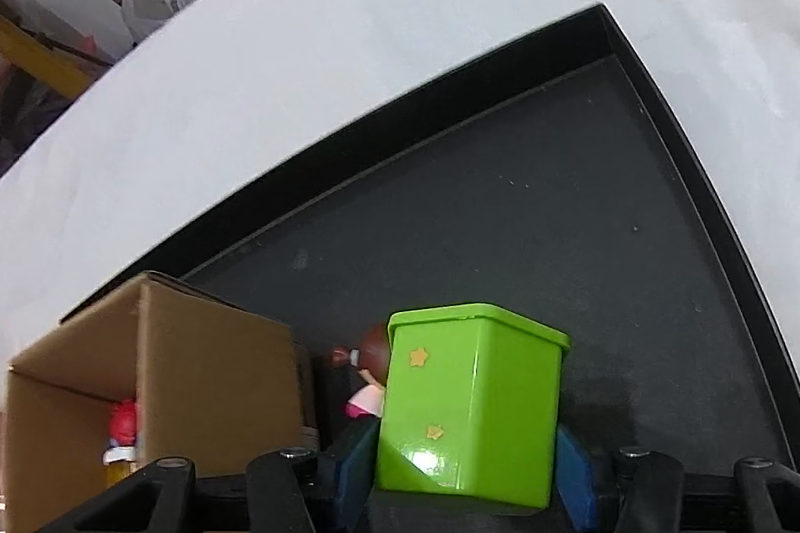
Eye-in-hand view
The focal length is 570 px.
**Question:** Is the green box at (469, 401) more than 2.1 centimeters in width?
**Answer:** yes

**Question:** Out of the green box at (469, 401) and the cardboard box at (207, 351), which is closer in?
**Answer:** green box

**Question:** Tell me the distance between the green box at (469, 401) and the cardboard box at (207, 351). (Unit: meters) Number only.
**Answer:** 0.107

